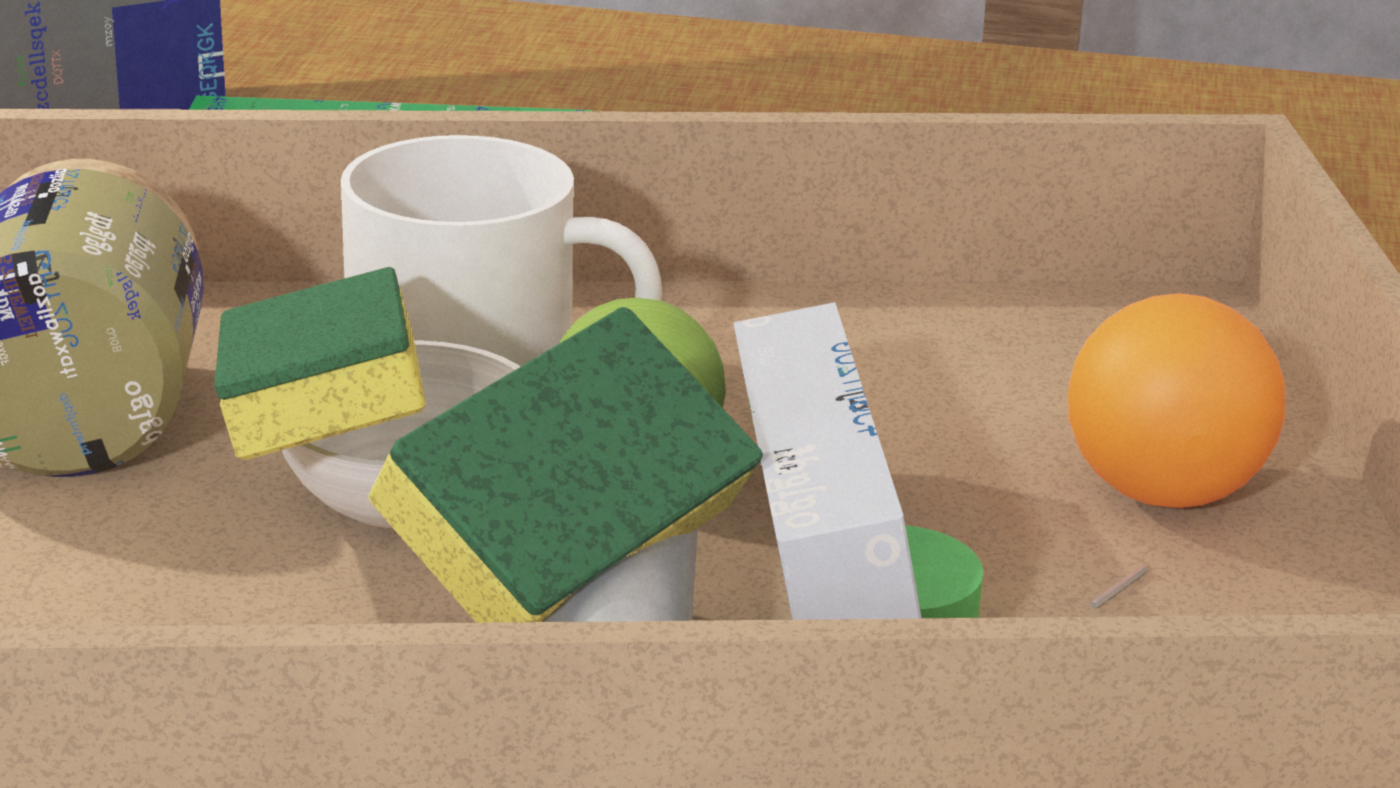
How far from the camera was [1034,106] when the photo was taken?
1.30 meters

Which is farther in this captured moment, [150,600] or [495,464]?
[150,600]

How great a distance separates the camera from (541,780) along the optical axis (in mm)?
735

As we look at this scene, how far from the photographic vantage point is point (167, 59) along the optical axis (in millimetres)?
1216

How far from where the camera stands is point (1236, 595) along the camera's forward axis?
34.85 inches

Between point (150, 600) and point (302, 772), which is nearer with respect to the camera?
point (302, 772)

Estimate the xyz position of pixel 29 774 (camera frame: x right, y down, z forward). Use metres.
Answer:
(-0.186, 0.106, 0.723)

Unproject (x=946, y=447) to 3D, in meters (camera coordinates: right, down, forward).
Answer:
(0.092, 0.020, 0.973)

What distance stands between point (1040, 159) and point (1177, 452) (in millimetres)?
219

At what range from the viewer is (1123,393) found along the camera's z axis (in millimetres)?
899

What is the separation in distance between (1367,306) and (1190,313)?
0.09 meters

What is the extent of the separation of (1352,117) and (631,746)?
70.6cm

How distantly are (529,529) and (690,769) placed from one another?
8.6 centimetres

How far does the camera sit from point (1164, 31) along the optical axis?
145.13 inches

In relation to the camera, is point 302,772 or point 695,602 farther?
point 695,602

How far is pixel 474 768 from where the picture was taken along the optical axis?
2.401ft

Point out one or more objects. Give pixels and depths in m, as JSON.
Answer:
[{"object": "box", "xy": [825, 471], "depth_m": 0.797}]

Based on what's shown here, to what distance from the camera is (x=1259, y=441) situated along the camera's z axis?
90.4cm
